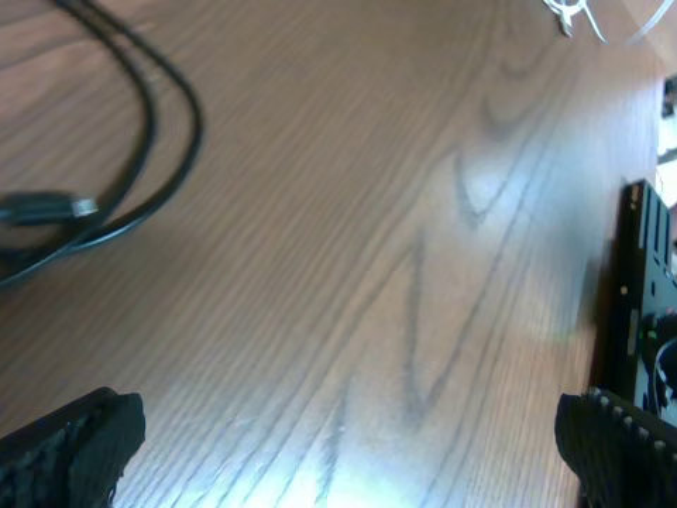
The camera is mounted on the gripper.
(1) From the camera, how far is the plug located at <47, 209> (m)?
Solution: about 0.169 meters
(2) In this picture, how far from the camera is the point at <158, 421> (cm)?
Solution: about 17.7 centimeters
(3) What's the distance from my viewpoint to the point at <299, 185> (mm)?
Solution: about 244 millimeters
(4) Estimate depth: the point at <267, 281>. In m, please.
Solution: about 0.218 meters
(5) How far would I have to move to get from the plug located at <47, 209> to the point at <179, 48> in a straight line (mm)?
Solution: about 106 millimeters
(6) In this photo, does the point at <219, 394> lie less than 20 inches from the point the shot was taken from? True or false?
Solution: true
